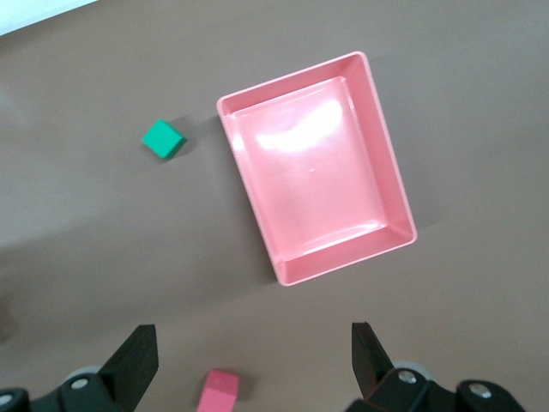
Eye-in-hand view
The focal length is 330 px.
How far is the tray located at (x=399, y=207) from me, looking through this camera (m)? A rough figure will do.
0.58 m
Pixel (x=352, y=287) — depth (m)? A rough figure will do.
0.67 m
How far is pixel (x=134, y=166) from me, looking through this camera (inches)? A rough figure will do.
24 in
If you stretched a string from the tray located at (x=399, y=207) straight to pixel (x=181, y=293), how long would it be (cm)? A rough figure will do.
44 cm
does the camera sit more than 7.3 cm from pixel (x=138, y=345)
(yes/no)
yes
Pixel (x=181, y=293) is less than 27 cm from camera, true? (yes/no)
no
